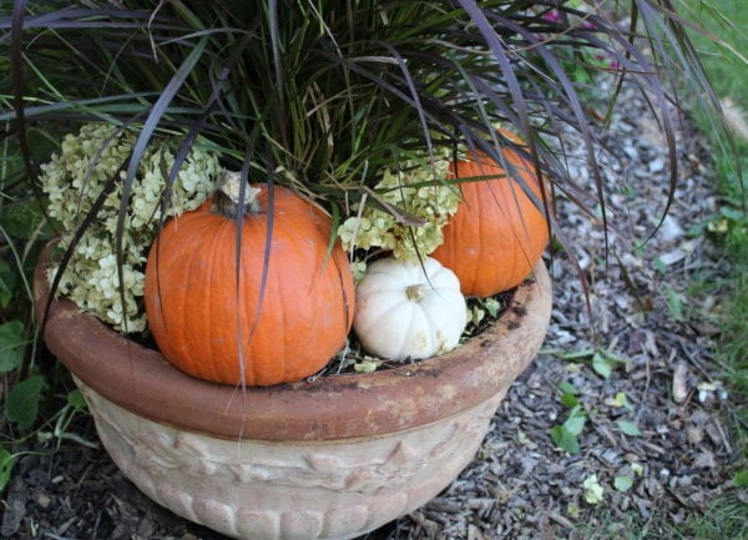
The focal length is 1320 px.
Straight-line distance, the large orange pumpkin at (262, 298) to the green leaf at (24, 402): 448 millimetres.
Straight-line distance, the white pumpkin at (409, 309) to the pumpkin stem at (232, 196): 218 millimetres.
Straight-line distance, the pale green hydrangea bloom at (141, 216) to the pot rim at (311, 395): 241 millimetres.
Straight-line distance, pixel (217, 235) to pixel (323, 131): 167 millimetres.
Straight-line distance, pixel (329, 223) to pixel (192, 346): 181 millimetres.
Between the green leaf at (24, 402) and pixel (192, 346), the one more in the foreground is pixel (192, 346).
